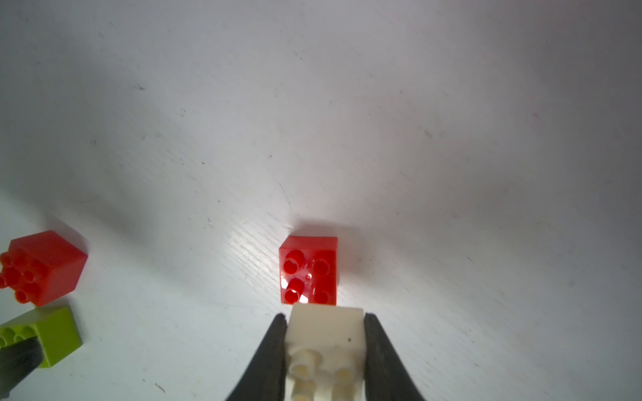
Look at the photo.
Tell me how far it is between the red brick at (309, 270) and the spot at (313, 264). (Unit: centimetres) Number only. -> 0.5
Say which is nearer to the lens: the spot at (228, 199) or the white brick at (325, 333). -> white brick at (325, 333)
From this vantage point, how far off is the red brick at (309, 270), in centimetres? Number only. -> 12.1
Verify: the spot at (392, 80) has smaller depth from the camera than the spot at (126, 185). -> Yes
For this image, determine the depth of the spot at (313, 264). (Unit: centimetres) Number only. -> 11.9
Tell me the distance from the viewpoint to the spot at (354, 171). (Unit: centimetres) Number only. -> 12.8
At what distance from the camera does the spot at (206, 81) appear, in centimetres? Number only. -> 12.4
